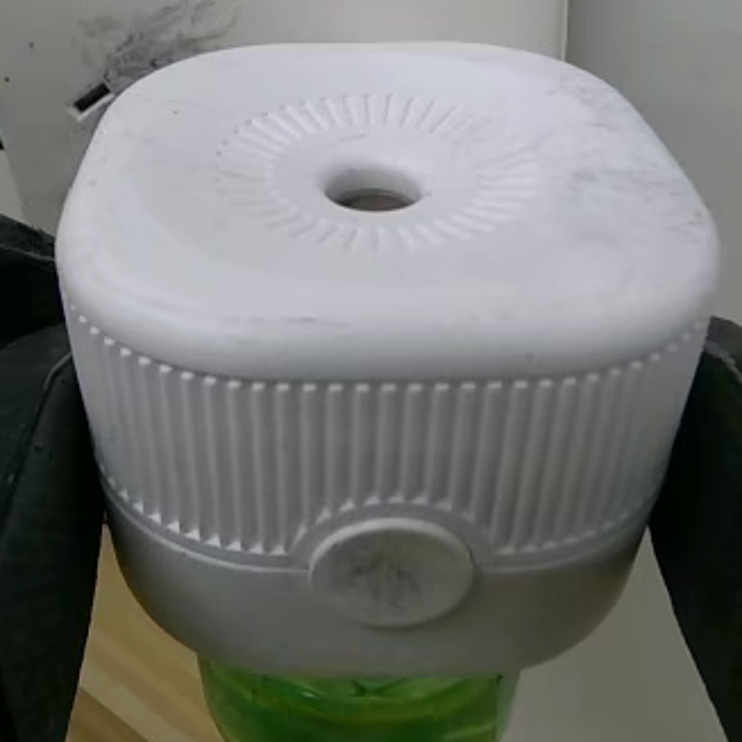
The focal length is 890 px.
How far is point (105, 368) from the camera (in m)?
0.069
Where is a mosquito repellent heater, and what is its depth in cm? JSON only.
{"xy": [384, 323], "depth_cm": 6.2}
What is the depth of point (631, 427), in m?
0.069
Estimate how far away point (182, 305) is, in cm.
6.3
